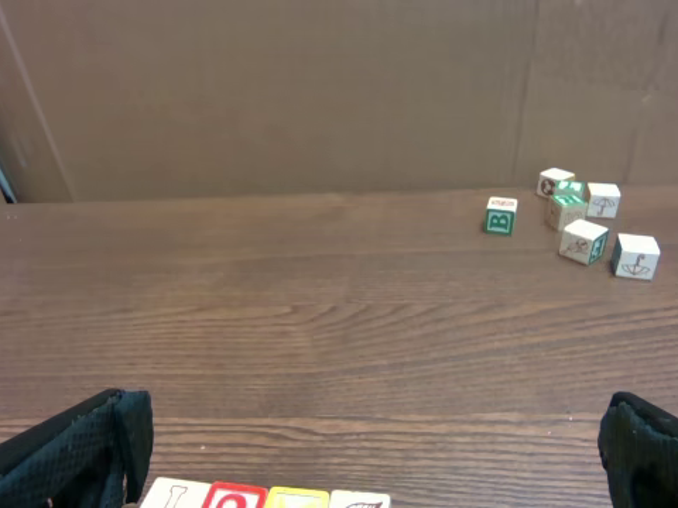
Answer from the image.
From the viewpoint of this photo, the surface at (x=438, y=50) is 52.5 centimeters away.
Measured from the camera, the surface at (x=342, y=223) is 53.8 centimeters away.
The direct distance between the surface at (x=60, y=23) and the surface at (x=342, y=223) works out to 42.0 centimeters.
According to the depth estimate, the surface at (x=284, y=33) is 53.8 centimeters from the camera.
